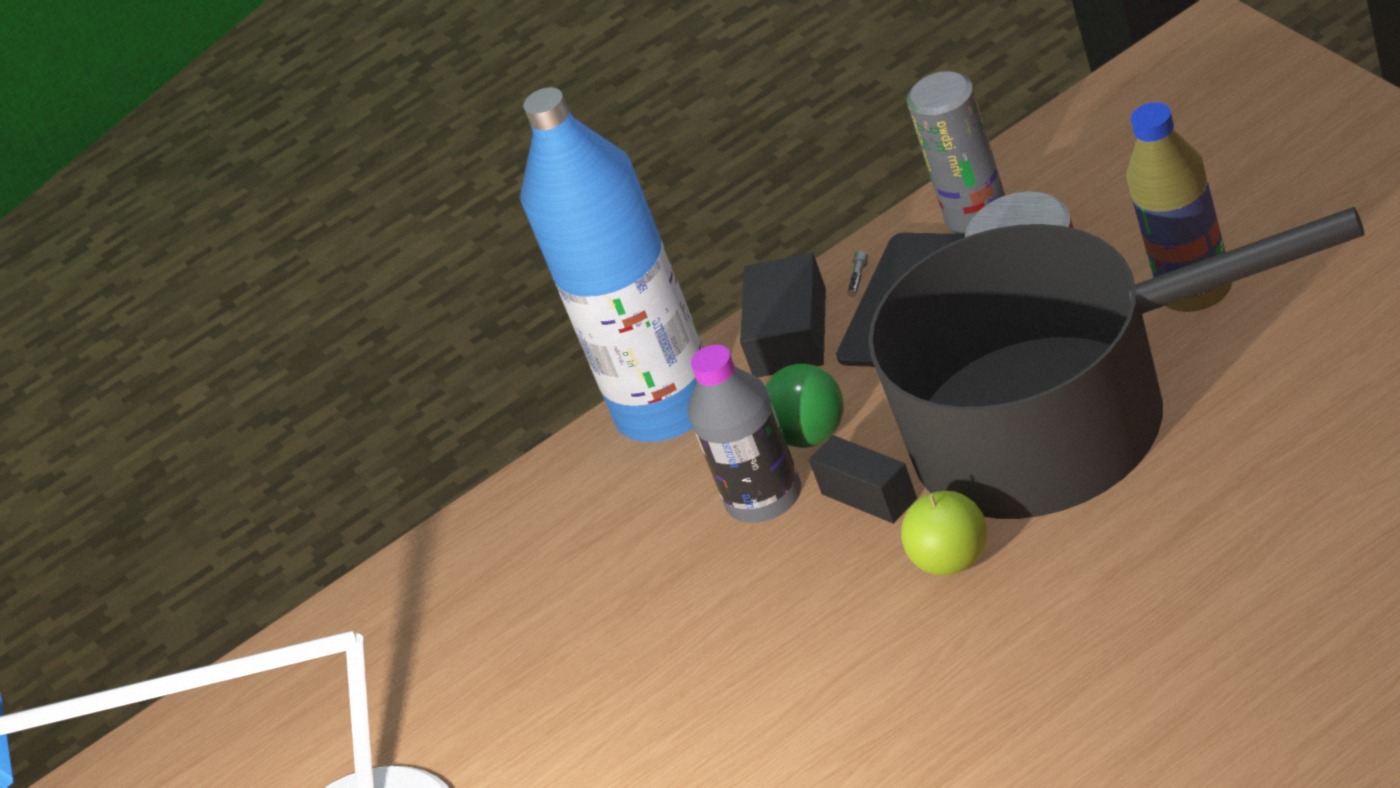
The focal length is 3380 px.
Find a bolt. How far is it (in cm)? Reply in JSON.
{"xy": [857, 272], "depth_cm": 272.2}
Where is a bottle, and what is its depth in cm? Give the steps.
Location: (741, 438)
Opposite edges: (701, 447), (776, 418)
Size in pixels = √((776 - 701)² + (447 - 418)²) = 80 px
Real size ≈ 5.9 cm
Depth = focal length × real size / size in pixels = 3380 × 5.9 / 80 = 249.3 cm
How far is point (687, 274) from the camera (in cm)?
432.1
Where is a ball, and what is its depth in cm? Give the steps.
Location: (806, 404)
Opposite edges: (794, 365), (823, 441)
Size in pixels = √((823 - 794)² + (441 - 365)²) = 81 px
Real size ≈ 6.2 cm
Depth = focal length × real size / size in pixels = 3380 × 6.2 / 81 = 258.7 cm
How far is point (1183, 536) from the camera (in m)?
2.41
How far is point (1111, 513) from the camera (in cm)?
245.1
